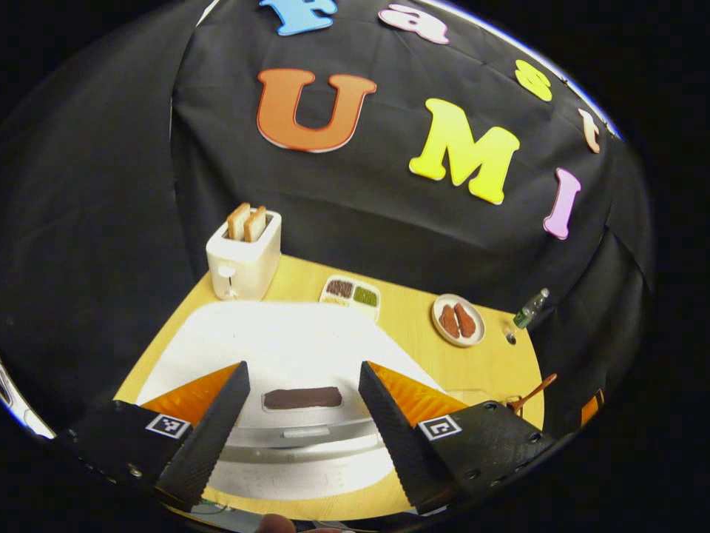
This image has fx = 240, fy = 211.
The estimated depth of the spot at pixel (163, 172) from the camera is 44.9 cm.
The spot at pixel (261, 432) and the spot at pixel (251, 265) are 34.1 cm apart.
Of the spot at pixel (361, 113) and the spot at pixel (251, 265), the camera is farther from the spot at pixel (361, 113).
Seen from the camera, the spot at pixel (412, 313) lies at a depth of 60.4 cm.
